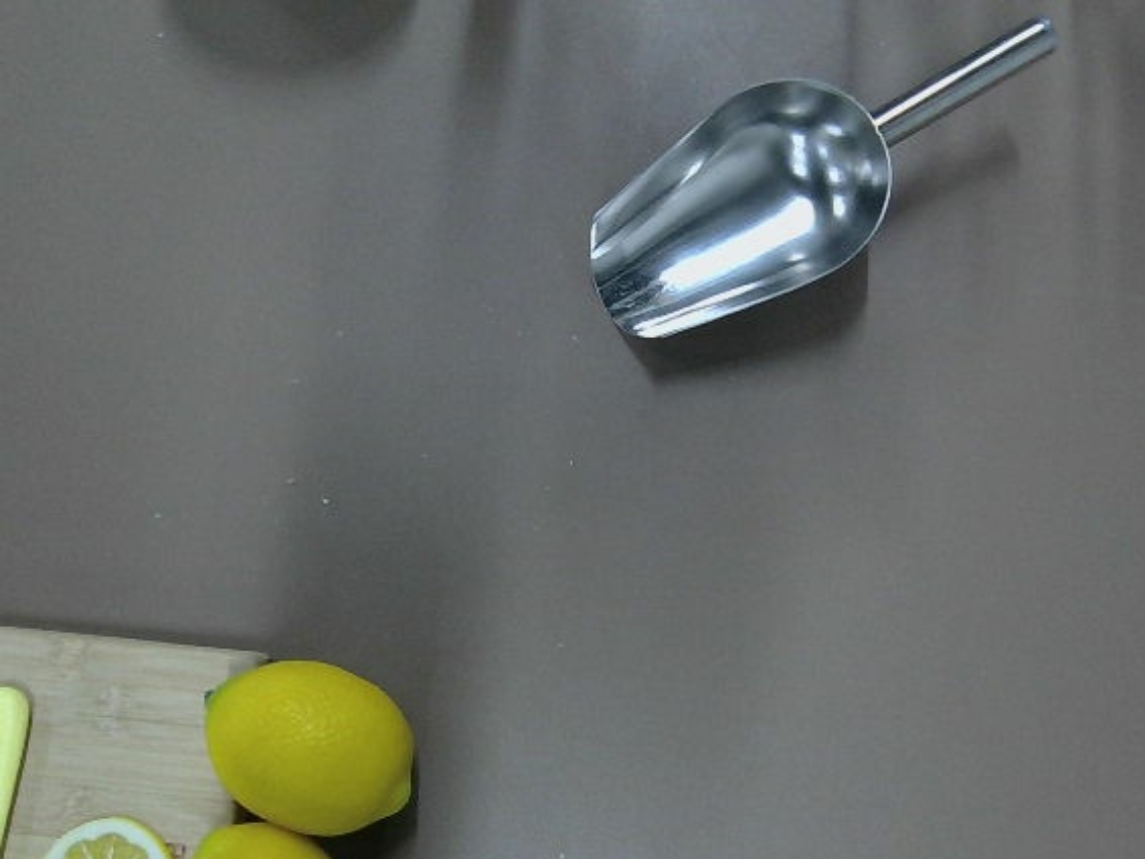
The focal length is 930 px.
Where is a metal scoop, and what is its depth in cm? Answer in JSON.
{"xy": [771, 193], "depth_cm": 45.1}
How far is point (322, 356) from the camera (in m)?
0.46
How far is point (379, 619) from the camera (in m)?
0.44
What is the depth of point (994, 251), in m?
0.47
